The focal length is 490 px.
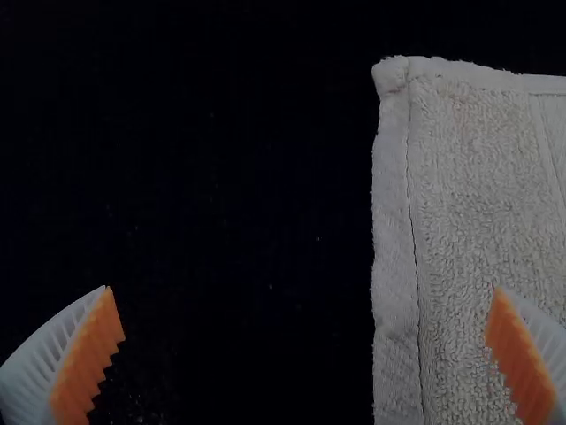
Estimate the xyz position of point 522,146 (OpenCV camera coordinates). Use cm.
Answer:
(7.1, -2.5, 14.6)

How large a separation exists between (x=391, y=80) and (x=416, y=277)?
0.066 metres

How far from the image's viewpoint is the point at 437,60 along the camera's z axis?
0.154 metres

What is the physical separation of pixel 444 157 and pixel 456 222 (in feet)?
0.069

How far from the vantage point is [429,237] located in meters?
0.137

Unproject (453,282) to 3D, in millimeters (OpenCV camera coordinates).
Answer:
(41, 18, 133)

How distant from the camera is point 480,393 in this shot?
0.404 feet

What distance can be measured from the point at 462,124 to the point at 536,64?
5.0cm

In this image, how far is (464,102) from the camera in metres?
0.151

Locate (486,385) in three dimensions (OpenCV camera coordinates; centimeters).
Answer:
(5.1, 4.7, 12.4)

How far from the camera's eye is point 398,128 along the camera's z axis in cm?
15.0

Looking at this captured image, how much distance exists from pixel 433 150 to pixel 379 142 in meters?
0.017

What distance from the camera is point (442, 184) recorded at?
142 mm

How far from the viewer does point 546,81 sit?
15.5 centimetres

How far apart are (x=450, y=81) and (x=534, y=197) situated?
0.156 ft

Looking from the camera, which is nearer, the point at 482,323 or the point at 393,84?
the point at 482,323

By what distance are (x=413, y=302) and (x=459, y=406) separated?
0.111ft

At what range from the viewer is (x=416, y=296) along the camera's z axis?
132 mm

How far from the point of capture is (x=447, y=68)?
154 millimetres
